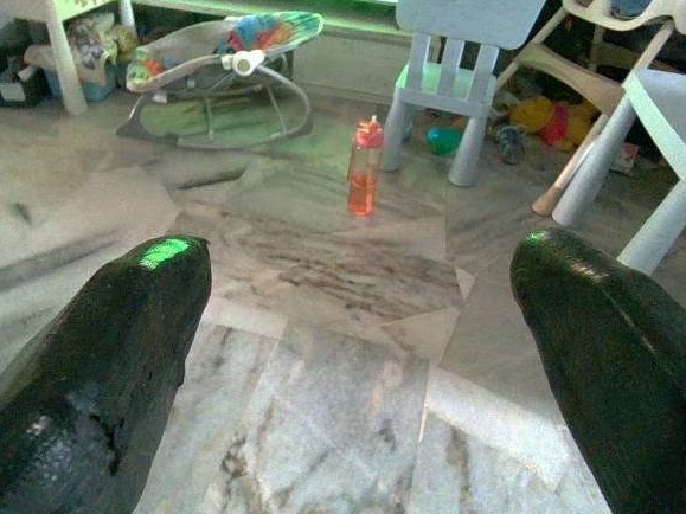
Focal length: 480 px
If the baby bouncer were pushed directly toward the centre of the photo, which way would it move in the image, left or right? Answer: right
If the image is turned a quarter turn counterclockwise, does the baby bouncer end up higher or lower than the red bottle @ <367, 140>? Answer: lower
